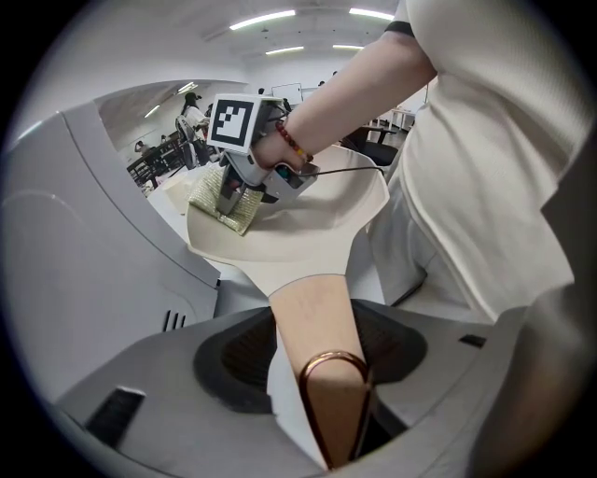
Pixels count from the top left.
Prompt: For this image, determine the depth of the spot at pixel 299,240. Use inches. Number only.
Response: 9.1

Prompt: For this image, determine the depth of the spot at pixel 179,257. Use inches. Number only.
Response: 4.7

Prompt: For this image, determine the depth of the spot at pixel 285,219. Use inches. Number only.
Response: 10.6

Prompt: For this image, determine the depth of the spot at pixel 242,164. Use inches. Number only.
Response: 6.0

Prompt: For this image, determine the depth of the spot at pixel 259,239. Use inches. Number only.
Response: 9.4

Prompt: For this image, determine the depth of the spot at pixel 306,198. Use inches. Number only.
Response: 11.8

